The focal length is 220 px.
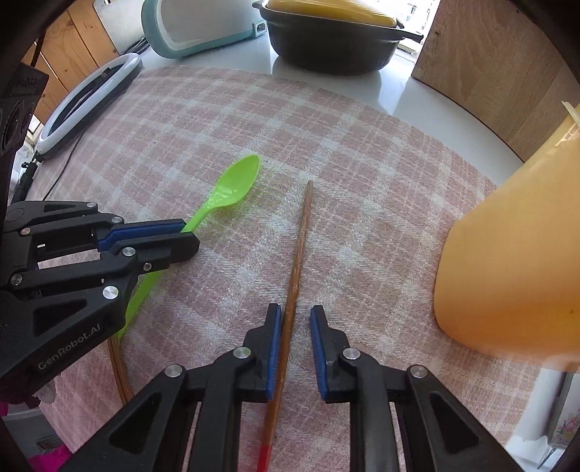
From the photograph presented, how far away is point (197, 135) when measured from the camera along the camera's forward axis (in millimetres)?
161

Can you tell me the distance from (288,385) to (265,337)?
52 mm

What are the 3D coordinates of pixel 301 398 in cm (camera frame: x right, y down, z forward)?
(0.6, 8.8, 11.4)

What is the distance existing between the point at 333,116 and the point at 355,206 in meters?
0.09

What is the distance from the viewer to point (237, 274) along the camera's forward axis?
0.437ft

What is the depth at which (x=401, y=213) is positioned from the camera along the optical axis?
143 mm

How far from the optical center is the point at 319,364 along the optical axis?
0.258ft

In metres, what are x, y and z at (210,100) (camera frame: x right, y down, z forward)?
(-0.081, -0.151, 0.173)

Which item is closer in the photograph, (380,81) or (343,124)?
(343,124)

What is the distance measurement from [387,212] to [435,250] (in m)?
0.05

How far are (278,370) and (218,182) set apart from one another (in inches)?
4.86

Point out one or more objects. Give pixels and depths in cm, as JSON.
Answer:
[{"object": "chopstick", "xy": [297, 250], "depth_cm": 13.5}]

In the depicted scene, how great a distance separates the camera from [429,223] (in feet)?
0.46

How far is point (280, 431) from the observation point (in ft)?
0.35

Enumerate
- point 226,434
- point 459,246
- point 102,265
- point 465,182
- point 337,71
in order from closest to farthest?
point 226,434
point 102,265
point 459,246
point 465,182
point 337,71

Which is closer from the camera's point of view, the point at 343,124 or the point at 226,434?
the point at 226,434

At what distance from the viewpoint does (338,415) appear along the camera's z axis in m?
0.11

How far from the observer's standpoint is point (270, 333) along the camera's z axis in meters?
0.09
